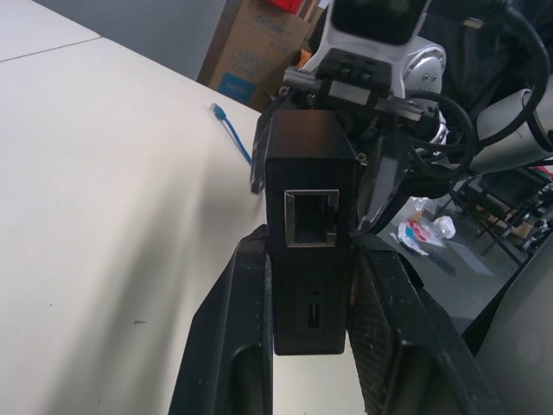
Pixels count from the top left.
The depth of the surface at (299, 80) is seven inches.
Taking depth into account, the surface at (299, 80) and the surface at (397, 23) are two inches apart.
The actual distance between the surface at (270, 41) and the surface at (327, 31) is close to thirty-seven inches.
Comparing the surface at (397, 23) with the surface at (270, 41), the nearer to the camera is the surface at (397, 23).
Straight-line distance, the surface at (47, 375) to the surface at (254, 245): five inches.
